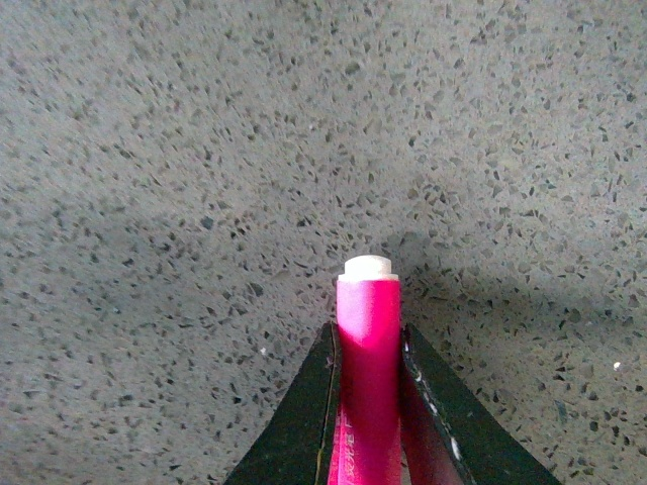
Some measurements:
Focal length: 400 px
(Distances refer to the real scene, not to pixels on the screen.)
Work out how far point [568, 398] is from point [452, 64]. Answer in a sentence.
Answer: The actual distance between point [568, 398] and point [452, 64] is close to 9.4 cm.
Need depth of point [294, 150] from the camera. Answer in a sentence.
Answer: Point [294, 150] has a depth from the camera of 11.3 cm.
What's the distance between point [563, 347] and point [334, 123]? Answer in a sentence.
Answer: The Euclidean distance from point [563, 347] to point [334, 123] measures 8.4 cm.
